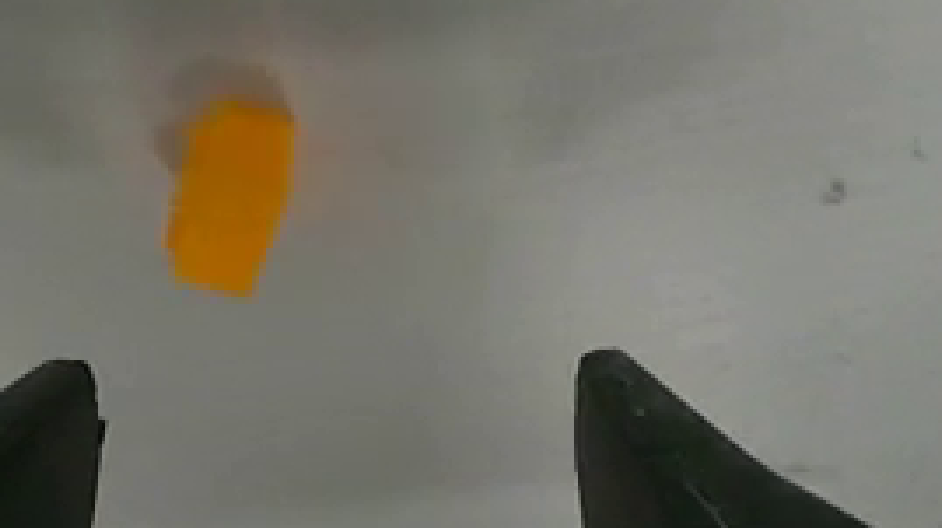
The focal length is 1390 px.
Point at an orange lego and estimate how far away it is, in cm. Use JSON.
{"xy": [232, 183], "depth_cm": 15.6}
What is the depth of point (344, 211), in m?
0.174
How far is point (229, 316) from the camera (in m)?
0.186
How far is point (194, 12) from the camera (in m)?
0.155
